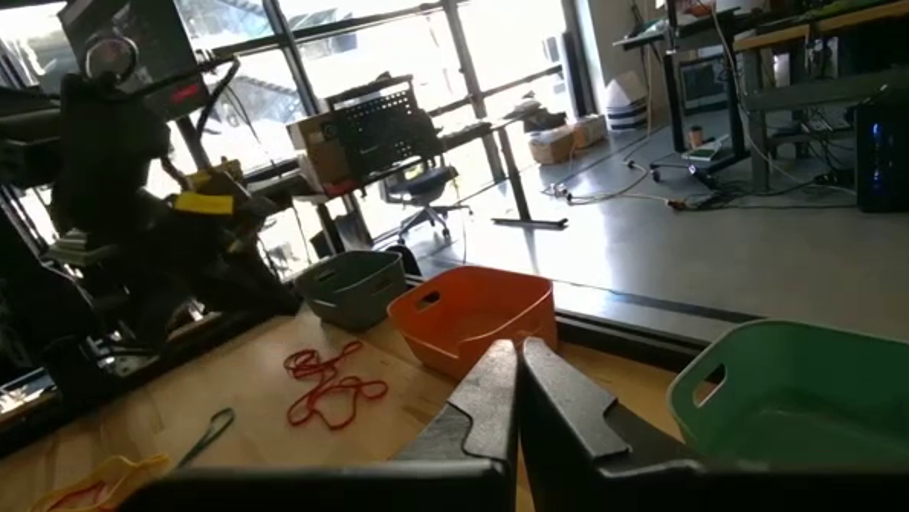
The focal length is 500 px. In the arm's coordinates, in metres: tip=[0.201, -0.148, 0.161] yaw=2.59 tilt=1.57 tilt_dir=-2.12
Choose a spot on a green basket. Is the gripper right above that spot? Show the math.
Green basket: at (830, 398)
Spot straight below the gripper: below the image
Offset right in the image ≈ 0.150 m
Offset up in the image ≈ 0.137 m
Image right, in the arm's axes = (cos(yaw), sin(yaw)) = (cos(2.59), sin(2.59)) = (-0.852, 0.524)
Image up, in the arm's axes = (-sin(yaw), cos(yaw)) = (-0.524, -0.852)
Move = offset right × image right + offset up × image up = 0.150 × (-0.852, 0.524) + 0.137 × (-0.524, -0.852) = (-0.200, -0.038) m
Goal = tip + move = (0.201, -0.148) + (-0.200, -0.038) = (0.001, -0.186) m
Distance to move = √((-0.200)² + (-0.038)²) = 0.204 m
Lined up (within 0.02 m)? 0.204 ≥ 0.02, so no
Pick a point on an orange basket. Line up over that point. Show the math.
Orange basket: at (474, 306)
Spot straight below the gripper: below the image
Offset right in the image ≈ -0.056 m
Offset up in the image ≈ 0.377 m
Image right, in the arm's axes = (cos(yaw), sin(yaw)) = (cos(2.59), sin(2.59)) = (-0.852, 0.524)
Image up, in the arm's axes = (-sin(yaw), cos(yaw)) = (-0.524, -0.852)
Move = offset right × image right + offset up × image up = -0.056 × (-0.852, 0.524) + 0.377 × (-0.524, -0.852) = (-0.150, -0.351) m
Goal = tip + move = (0.201, -0.148) + (-0.150, -0.351) = (0.051, -0.499) m
Distance to move = √((-0.150)² + (-0.351)²) = 0.382 m
Lined up before moving (within 0.02 m)? 0.382 ≥ 0.02, so no
